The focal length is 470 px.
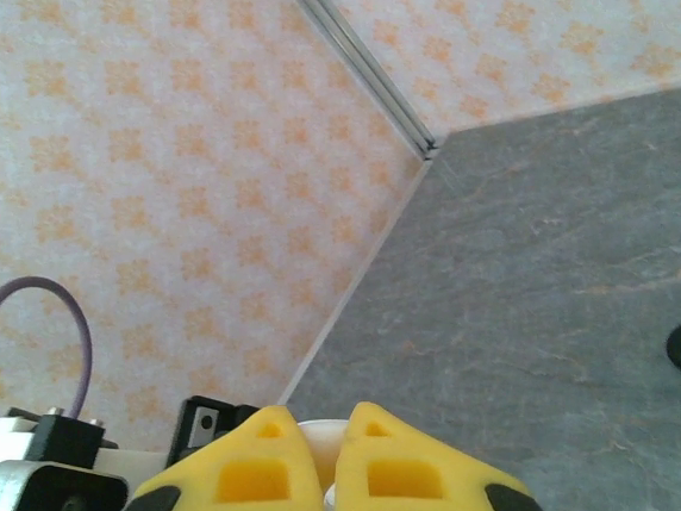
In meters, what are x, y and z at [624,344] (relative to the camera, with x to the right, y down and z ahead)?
(0.268, 0.084, 0.442)

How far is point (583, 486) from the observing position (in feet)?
1.285

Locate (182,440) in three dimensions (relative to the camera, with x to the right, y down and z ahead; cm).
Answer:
(-6.9, 8.1, 20.2)

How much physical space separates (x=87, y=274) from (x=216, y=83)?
343 mm

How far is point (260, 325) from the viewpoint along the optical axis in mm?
787

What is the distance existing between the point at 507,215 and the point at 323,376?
1.168 ft

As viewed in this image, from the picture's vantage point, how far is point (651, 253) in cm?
48.0

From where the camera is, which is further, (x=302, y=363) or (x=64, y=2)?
(x=302, y=363)

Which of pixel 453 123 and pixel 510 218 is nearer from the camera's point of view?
pixel 510 218

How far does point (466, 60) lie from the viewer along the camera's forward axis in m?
0.755

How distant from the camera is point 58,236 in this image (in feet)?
1.988

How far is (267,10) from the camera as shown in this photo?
762mm

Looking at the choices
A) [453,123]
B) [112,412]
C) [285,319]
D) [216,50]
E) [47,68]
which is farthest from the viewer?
[453,123]

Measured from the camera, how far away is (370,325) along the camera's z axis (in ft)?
2.299

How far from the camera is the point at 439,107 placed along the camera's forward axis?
0.876 metres

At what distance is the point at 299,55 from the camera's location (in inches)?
31.61

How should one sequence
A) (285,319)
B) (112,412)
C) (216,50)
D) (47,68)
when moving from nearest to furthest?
1. (47,68)
2. (112,412)
3. (216,50)
4. (285,319)

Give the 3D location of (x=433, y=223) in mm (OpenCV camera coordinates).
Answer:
(151, -52, 757)

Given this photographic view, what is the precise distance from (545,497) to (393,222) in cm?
51.7

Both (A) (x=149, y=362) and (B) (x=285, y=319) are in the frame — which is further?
(B) (x=285, y=319)

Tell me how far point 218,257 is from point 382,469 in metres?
0.698

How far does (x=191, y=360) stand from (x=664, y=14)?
30.56 inches

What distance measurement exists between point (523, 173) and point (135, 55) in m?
0.583
